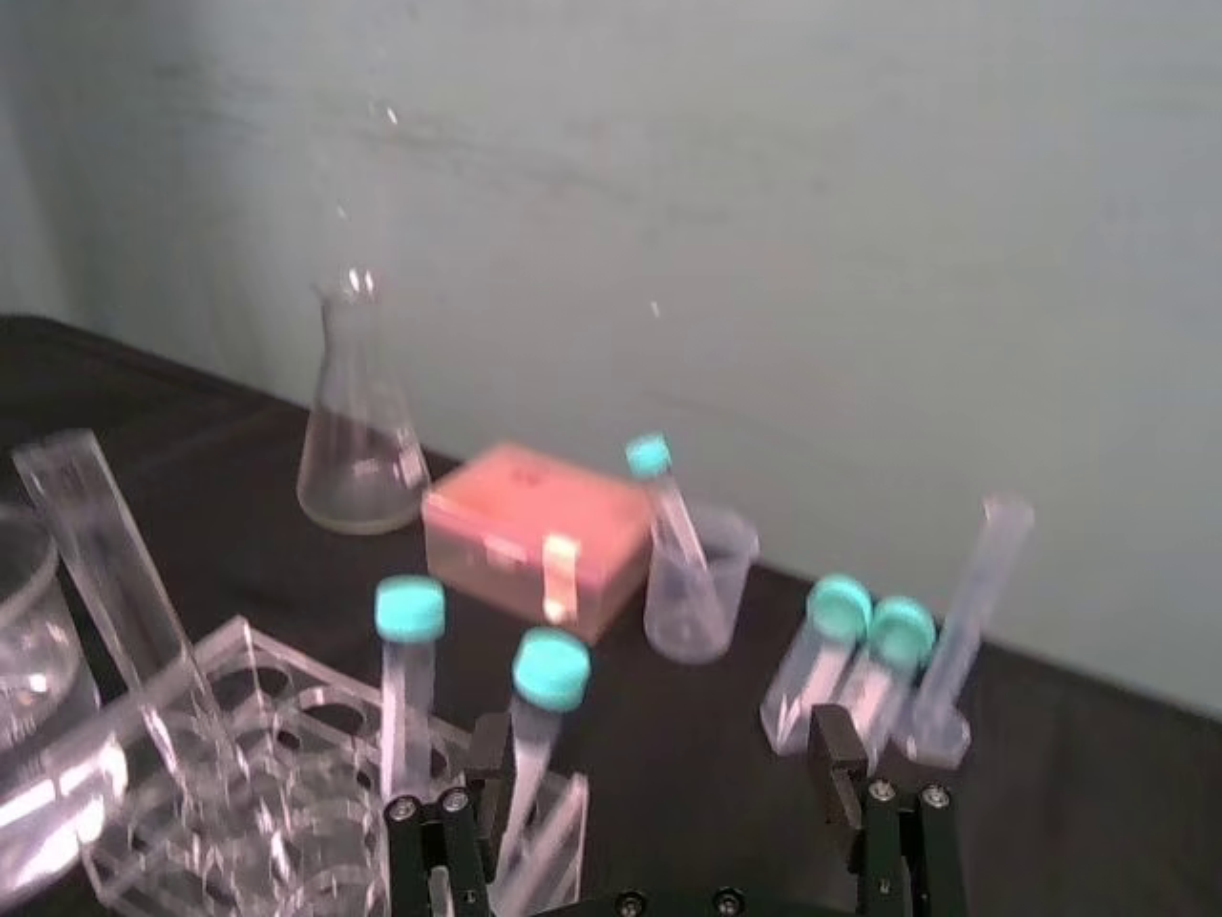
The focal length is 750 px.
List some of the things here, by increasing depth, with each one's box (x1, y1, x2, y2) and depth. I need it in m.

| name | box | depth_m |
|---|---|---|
| clear plastic cup | [643, 504, 760, 665] | 0.398 |
| pink plastic box | [422, 443, 651, 642] | 0.403 |
| glass Erlenmeyer flask | [298, 269, 430, 535] | 0.469 |

